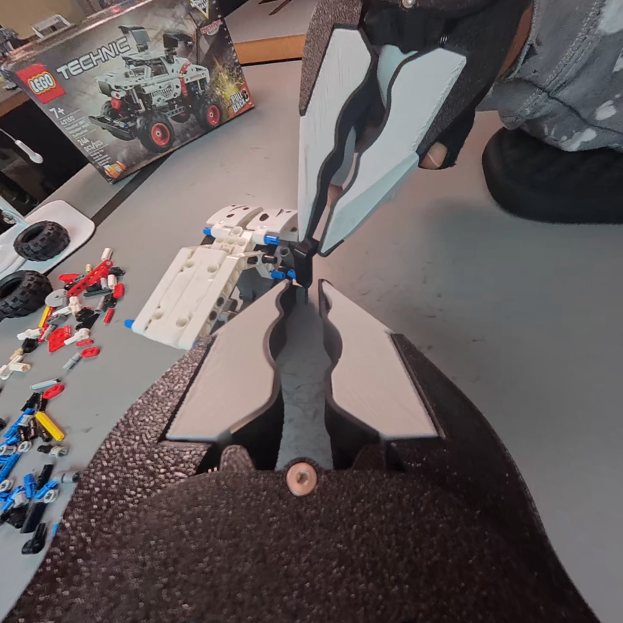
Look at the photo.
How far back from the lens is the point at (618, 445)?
~5 in

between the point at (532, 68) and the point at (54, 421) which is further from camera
The point at (54, 421)

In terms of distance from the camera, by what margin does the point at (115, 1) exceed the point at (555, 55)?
~53 in

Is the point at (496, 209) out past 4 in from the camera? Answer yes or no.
Yes

